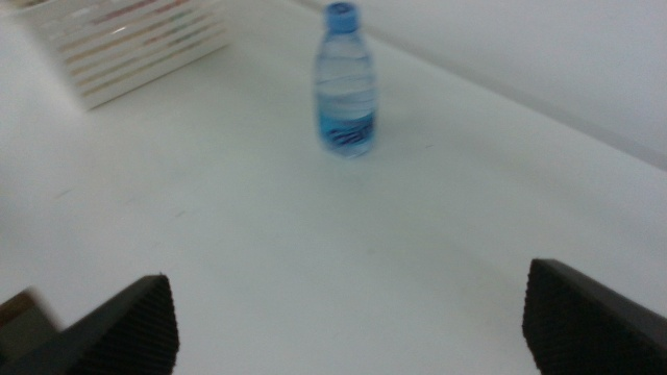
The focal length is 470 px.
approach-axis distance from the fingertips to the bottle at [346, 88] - 37.0 cm
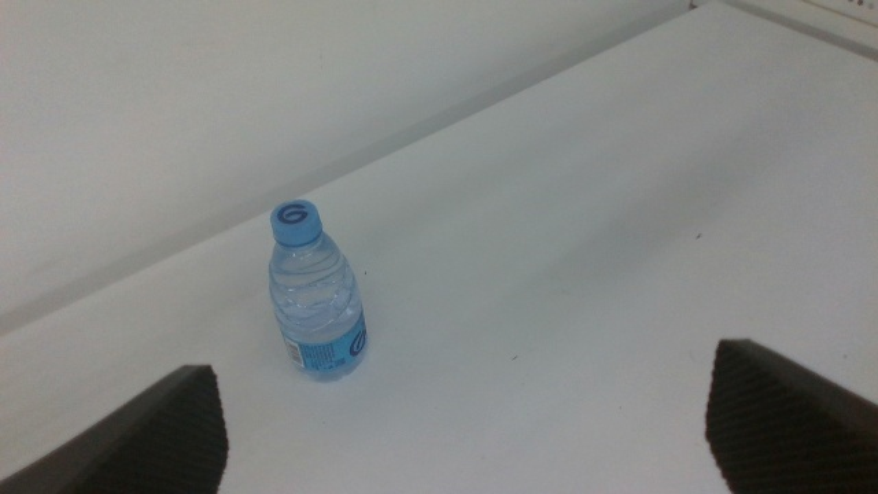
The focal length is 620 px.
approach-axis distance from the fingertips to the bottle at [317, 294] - 28.7 cm
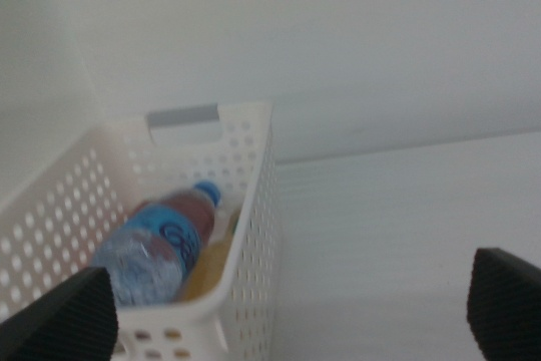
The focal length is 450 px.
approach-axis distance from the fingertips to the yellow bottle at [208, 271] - 19.1 cm
